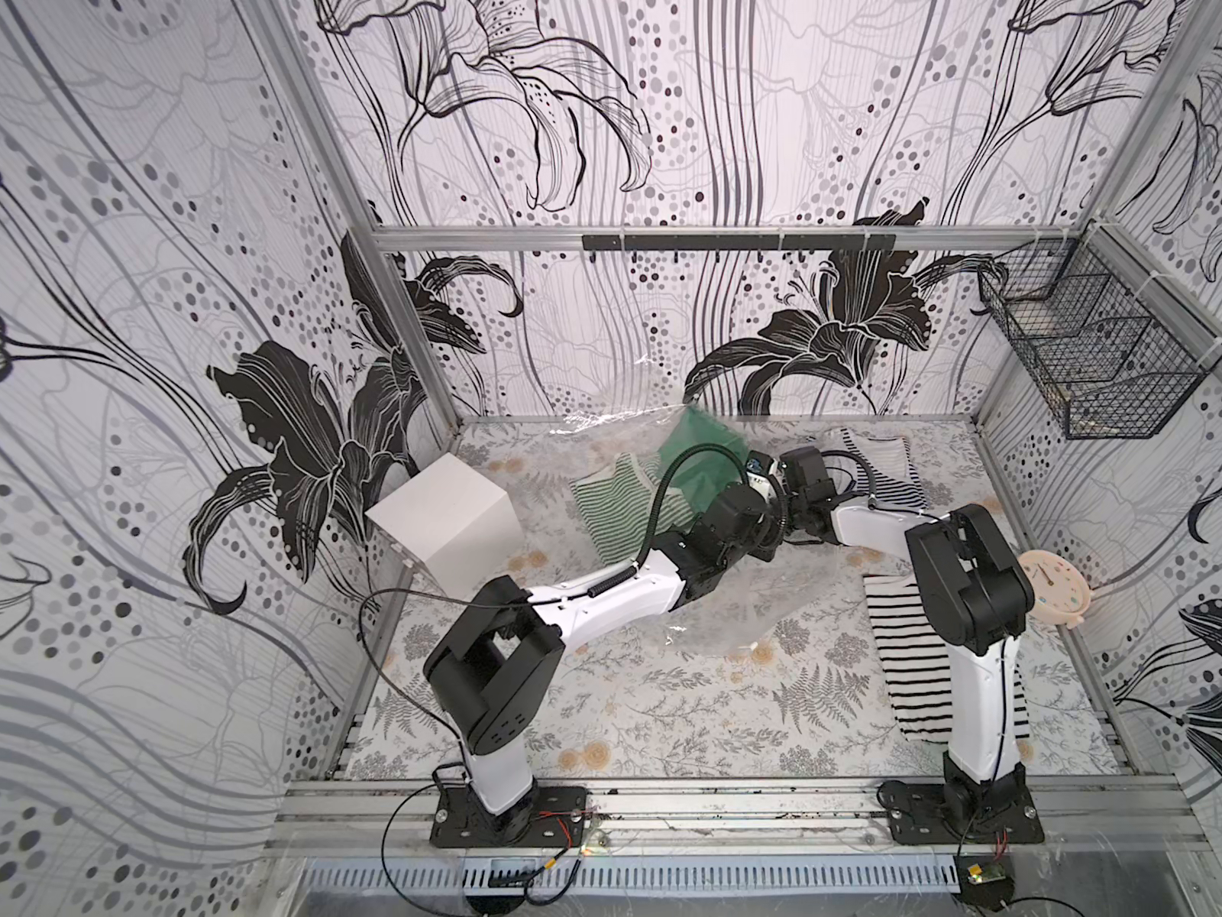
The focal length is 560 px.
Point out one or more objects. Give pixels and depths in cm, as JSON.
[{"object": "black wire basket", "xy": [1107, 335], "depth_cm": 91.0}]
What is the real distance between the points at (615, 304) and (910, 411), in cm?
69.6
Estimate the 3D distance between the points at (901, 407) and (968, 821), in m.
0.83
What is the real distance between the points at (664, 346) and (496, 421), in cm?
42.1
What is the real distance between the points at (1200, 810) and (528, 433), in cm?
125.3
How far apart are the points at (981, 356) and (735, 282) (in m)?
0.55
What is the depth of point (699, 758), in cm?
80.1
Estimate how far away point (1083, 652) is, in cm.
94.3
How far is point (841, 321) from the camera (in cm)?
109.9
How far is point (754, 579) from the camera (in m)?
0.99
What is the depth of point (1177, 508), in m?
0.78
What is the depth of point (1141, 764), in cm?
83.7
